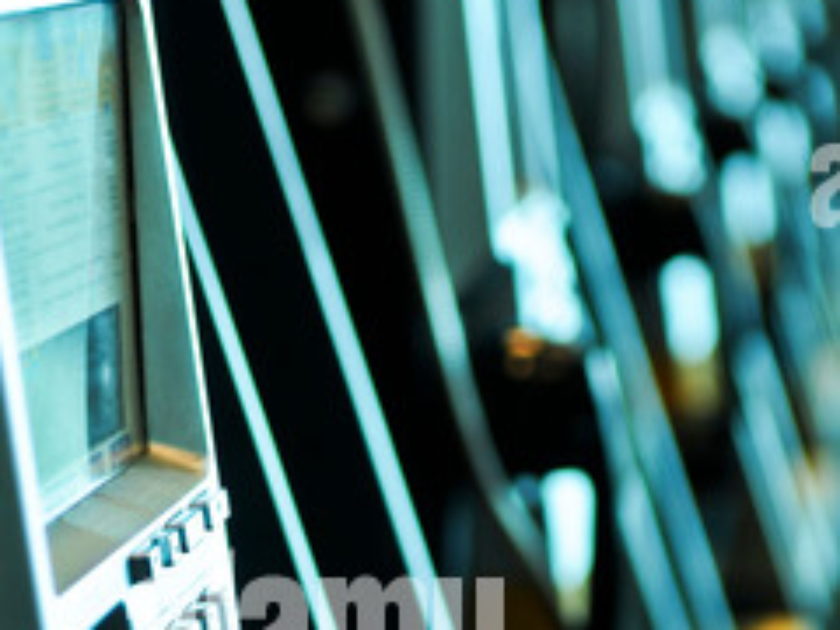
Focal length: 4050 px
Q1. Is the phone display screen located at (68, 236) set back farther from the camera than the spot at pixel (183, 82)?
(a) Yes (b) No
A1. (b) No

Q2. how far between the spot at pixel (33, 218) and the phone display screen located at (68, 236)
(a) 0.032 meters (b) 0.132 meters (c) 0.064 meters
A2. (a) 0.032 meters

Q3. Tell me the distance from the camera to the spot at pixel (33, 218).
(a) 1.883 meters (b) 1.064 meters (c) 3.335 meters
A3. (b) 1.064 meters

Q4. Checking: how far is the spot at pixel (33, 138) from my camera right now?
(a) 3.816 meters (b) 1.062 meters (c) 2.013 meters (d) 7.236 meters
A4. (b) 1.062 meters

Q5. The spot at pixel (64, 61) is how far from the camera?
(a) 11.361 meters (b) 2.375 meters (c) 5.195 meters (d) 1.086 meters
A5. (d) 1.086 meters

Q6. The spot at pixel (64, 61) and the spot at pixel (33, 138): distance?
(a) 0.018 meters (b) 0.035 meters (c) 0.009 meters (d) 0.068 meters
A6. (b) 0.035 meters

